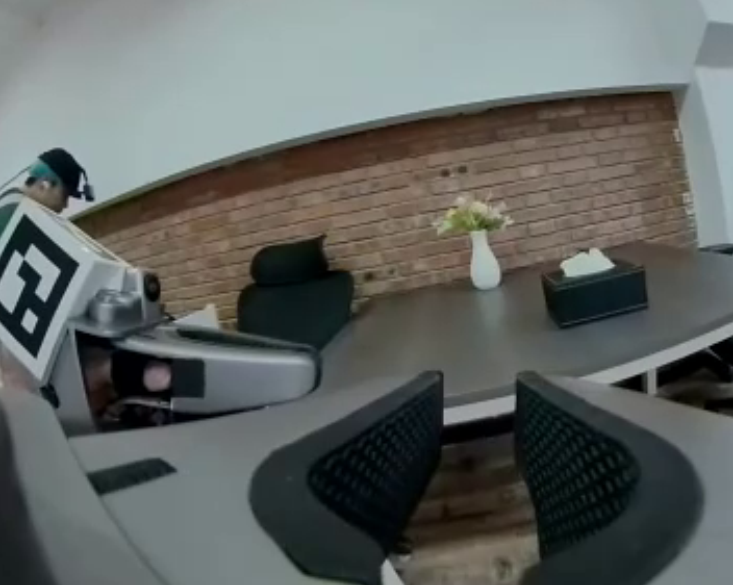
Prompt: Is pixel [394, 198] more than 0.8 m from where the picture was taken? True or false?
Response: True.

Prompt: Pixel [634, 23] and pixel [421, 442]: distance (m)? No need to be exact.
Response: 1.63 m.

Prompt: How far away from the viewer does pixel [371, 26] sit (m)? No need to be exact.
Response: 0.96 m.

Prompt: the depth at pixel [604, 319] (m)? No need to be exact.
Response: 0.53 m.

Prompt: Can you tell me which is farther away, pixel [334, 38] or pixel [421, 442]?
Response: Pixel [334, 38].

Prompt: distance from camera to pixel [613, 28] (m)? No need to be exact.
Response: 0.70 m.

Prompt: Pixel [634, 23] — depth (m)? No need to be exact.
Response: 0.66 m.

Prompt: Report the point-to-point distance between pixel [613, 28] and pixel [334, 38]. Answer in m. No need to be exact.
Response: 1.17 m.

